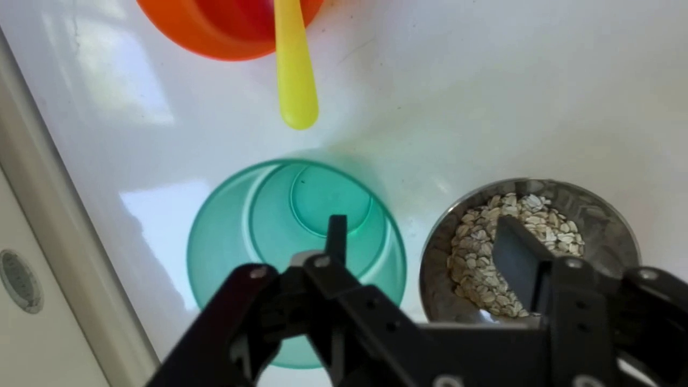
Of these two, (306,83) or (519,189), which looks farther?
(519,189)

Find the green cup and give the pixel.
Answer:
(214, 231)

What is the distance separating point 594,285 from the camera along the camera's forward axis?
0.359 feet

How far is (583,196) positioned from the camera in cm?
22.0

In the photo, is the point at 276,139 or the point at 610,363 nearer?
the point at 610,363

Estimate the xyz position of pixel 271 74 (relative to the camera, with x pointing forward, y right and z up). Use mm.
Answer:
(275, -53, 84)

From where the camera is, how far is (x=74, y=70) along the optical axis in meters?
0.284

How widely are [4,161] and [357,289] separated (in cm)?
30.9

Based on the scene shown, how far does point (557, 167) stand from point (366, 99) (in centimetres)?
13.9

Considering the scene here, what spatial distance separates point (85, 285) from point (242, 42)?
0.224 meters

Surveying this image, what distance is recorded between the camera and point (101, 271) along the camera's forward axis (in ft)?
1.031

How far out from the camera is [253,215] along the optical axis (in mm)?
275

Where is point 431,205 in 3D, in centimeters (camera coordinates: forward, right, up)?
(28.6, 6.1, -0.7)

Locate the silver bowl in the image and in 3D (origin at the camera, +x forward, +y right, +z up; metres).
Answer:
(605,231), at (0.227, 0.148, -0.021)

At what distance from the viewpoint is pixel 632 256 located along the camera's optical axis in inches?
8.50

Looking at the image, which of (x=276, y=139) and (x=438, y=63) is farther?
(x=276, y=139)

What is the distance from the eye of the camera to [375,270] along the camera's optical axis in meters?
0.272

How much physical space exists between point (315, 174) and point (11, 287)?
220 millimetres

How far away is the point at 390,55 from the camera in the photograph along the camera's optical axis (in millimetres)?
267
